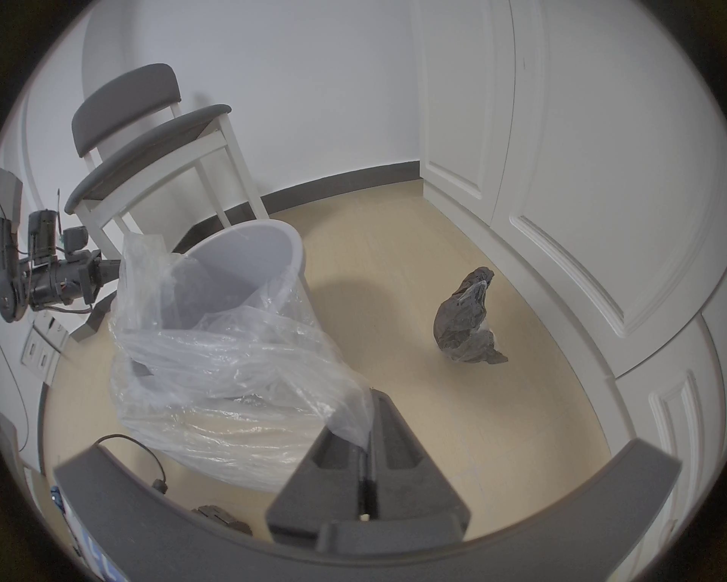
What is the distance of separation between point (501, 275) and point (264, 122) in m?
0.95

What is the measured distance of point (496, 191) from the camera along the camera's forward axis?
342 mm

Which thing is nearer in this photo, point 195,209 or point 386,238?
point 386,238

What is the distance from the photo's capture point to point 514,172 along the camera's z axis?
273 mm

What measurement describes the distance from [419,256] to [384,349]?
268mm

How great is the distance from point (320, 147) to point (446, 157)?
0.51 m

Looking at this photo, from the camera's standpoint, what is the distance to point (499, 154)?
28.9 centimetres

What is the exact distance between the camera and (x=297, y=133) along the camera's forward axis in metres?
0.62

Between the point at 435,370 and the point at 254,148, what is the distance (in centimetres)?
95.4

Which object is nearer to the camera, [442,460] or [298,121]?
[442,460]

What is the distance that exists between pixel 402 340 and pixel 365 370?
0.09m

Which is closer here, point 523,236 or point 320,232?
point 523,236

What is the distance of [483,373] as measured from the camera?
0.942 ft

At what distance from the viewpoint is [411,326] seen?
368mm

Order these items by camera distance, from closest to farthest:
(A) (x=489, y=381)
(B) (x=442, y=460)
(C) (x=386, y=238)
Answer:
(B) (x=442, y=460) < (A) (x=489, y=381) < (C) (x=386, y=238)

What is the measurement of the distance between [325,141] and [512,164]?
69.8cm

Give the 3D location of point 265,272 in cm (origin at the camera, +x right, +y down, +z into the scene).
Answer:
(-14.5, -2.9, 27.2)

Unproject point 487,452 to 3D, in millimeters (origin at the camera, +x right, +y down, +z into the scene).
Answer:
(183, 237, 205)

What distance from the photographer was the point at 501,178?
1.022 feet

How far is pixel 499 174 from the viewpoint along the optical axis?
12.31 inches

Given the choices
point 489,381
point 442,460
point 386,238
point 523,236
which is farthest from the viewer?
point 386,238

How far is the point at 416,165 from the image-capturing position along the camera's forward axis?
808mm

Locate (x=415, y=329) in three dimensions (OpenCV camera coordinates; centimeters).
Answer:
(9.8, 7.2, 36.2)
